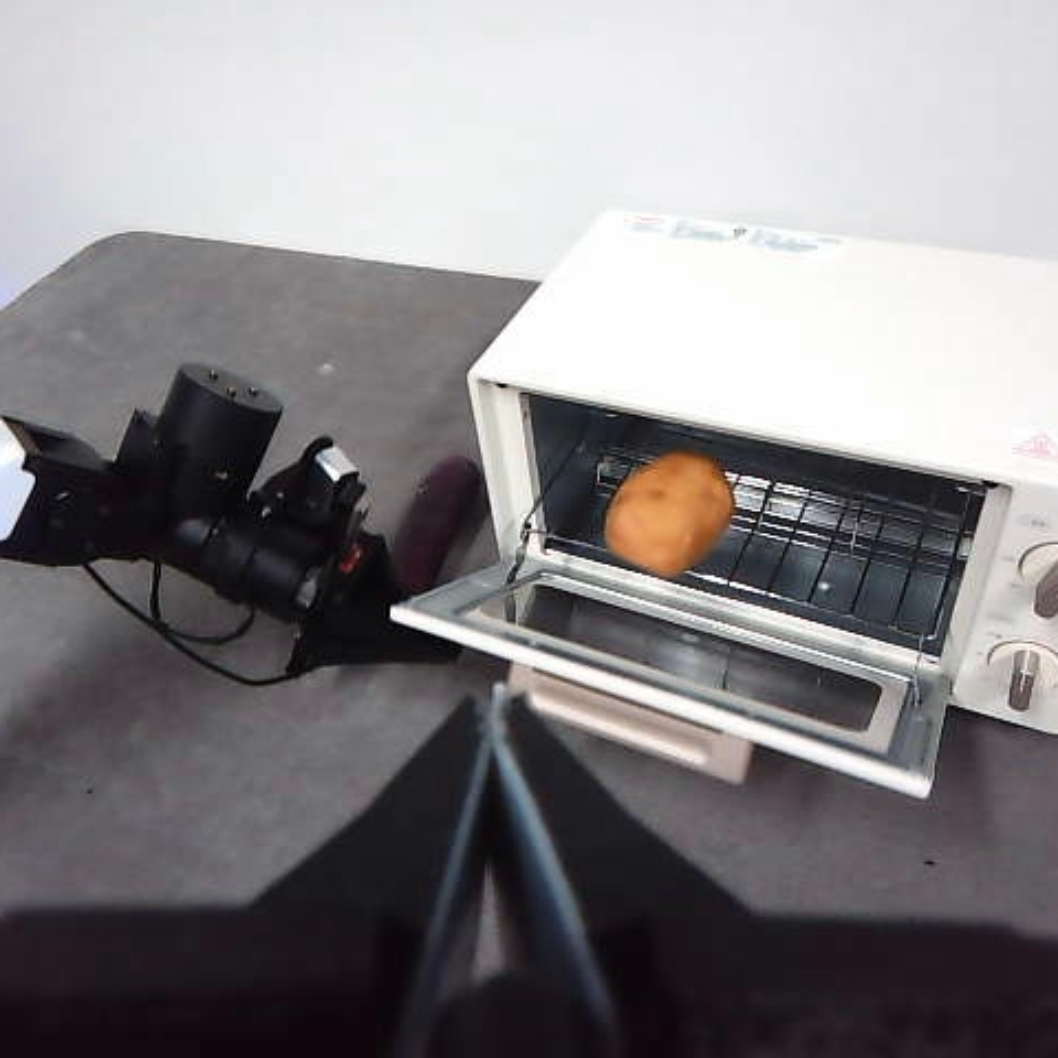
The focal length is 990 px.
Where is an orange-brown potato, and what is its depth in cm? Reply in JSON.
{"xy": [668, 510], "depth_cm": 56.9}
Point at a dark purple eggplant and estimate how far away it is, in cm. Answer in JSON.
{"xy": [435, 510], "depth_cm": 74.5}
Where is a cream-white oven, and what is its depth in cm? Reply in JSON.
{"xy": [838, 309], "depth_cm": 58.6}
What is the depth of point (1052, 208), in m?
0.781
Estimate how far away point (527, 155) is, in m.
0.934
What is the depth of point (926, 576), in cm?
65.0
